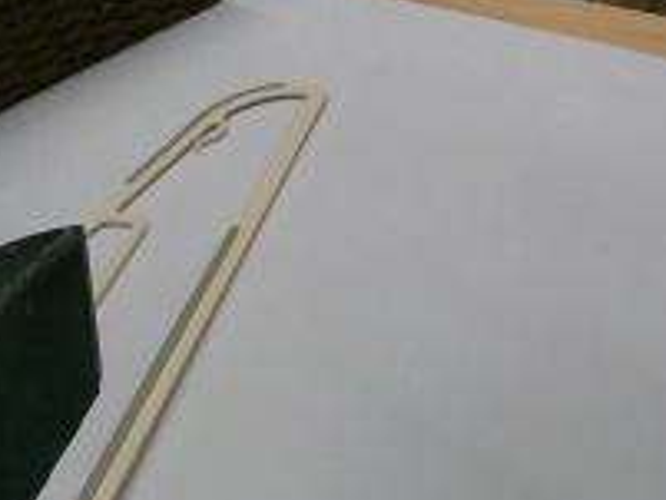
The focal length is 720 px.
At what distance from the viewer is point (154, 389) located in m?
0.283

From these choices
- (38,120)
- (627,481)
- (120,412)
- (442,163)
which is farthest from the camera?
(38,120)

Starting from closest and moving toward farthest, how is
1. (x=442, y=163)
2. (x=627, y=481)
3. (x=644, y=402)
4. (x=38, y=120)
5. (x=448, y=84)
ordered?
1. (x=627, y=481)
2. (x=644, y=402)
3. (x=442, y=163)
4. (x=448, y=84)
5. (x=38, y=120)

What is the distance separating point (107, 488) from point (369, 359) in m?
0.104

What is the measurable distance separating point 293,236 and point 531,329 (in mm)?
120

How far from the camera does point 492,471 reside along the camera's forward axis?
9.49 inches

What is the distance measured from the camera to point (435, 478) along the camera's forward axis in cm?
24.3

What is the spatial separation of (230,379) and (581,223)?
0.553 ft

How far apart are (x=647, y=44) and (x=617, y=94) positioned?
10.1 cm

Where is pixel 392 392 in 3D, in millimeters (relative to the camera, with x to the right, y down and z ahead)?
(22, 53, 270)

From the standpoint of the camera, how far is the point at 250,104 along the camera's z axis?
437 millimetres

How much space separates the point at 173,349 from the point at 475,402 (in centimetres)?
12.2

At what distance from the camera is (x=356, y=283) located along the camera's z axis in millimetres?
315

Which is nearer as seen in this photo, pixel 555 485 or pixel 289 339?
pixel 555 485

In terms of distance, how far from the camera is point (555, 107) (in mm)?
393

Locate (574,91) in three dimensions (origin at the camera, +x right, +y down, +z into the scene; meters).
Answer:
(0.139, -0.091, 0.404)

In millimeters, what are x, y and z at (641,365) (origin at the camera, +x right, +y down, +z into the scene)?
(113, 43, 263)

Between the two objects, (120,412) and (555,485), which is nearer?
(555,485)

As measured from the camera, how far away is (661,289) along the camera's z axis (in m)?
0.288

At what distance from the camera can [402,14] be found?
50.5 centimetres

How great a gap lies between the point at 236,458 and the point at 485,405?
3.55 inches

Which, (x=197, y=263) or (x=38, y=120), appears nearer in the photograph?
(x=197, y=263)

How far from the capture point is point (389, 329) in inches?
11.52
